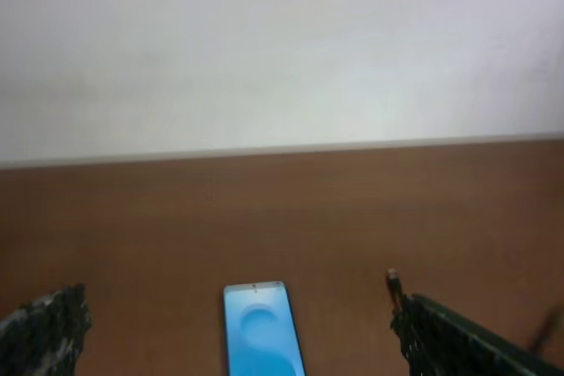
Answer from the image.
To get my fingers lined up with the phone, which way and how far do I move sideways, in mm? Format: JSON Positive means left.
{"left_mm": -15}
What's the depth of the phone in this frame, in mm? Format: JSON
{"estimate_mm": 353}
